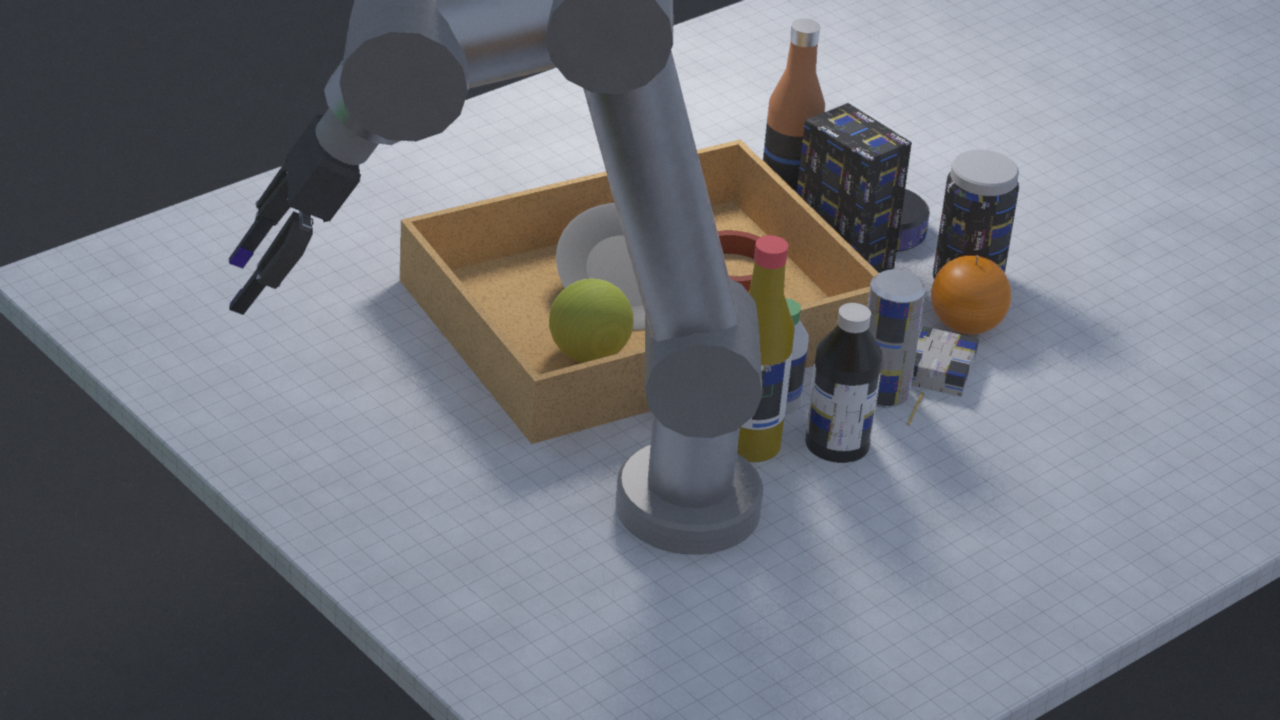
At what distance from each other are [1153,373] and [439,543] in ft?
2.544

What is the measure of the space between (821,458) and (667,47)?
0.576m

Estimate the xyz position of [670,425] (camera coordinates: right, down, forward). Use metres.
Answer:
(0.027, 0.058, 2.588)

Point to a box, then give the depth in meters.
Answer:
(856, 180), 2.967 meters

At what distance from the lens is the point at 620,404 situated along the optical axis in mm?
2812

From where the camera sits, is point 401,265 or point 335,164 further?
point 401,265

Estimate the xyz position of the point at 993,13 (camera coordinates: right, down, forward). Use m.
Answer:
(0.429, -0.421, 3.532)

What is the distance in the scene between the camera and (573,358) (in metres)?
2.869

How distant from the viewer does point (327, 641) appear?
3694mm

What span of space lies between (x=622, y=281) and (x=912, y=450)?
1.203ft

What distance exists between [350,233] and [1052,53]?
923 mm

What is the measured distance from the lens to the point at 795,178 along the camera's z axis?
3.081 meters

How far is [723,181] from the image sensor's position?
3126 mm

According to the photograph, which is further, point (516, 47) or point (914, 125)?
point (914, 125)

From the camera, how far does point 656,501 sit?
2669 millimetres

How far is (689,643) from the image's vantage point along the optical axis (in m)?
2.566

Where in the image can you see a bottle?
(844, 389)

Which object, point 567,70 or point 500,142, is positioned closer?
point 567,70

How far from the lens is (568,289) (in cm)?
285.9
